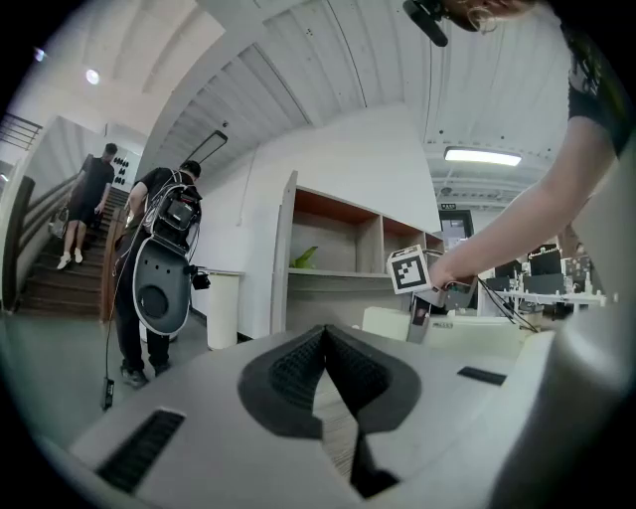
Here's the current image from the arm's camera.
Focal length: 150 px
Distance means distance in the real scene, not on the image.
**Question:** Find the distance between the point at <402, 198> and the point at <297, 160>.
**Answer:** ~115.1 centimetres

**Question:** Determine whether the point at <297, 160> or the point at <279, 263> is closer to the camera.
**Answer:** The point at <279, 263>, I think.

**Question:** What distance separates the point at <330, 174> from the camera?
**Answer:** 127.1 centimetres from the camera.

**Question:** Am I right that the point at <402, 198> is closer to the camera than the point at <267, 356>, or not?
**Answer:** nope

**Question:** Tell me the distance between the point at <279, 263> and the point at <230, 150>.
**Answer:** It's about 262.9 centimetres.

